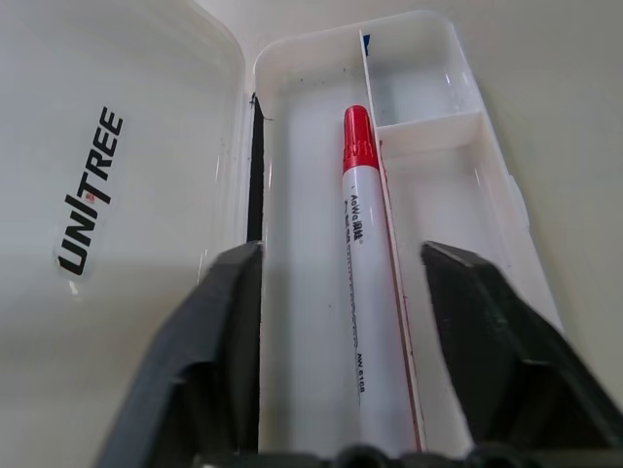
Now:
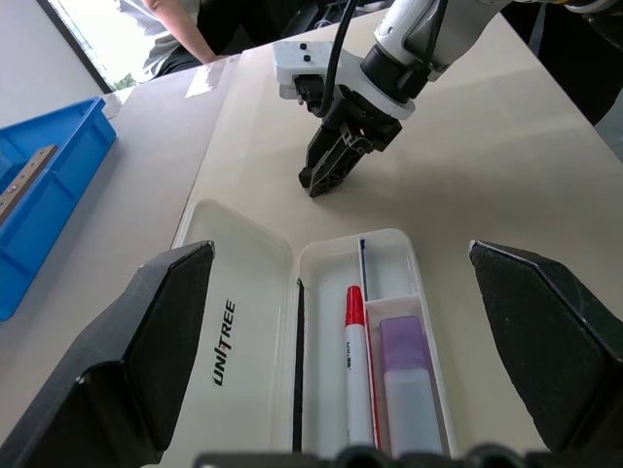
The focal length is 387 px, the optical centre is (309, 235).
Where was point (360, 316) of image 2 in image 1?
[370, 152]
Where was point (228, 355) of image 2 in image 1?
[101, 213]
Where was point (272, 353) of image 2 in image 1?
[204, 218]
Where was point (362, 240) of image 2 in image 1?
[366, 36]
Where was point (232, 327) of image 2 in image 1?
[113, 160]
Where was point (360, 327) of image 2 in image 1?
[371, 170]
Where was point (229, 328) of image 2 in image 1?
[106, 161]
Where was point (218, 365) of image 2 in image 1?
[75, 231]
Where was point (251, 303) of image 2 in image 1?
[160, 124]
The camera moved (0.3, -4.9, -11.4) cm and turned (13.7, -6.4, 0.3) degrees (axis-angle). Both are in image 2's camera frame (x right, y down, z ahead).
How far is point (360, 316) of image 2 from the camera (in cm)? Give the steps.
Match in image 1: (370, 152)
Lens distortion: small
Without the rotation = (370, 152) rotated by (-13.7, 6.4, -0.3) degrees = (413, 245)
Disparity in y = 245 - 316 = -71 px
Pixels from centre = 245 - 235 = 10 px
Depth = (focal length · move down - pixels from centre · move ahead) / disparity = (387 · (-4.9) - 10 · (-11.4)) / (-71) = (-1896.3 - (-114)) / (-71) = -1782.3 / (-71) = 25.1 cm
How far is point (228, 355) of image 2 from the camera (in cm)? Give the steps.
Match in image 1: (101, 213)
Lens distortion: small
Without the rotation = (101, 213) rotated by (-13.7, 6.4, -0.3) degrees = (151, 306)
Disparity in x = 151 - 228 = -77 px
Pixels from centre = 151 - 309 = -158 px
Depth = (focal length · move right - pixels from centre · move ahead) / disparity = (387 · 0.3 - (-158) · (-11.4)) / (-77) = (116.1 - 1801.2) / (-77) = -1685.1 / (-77) = 21.9 cm
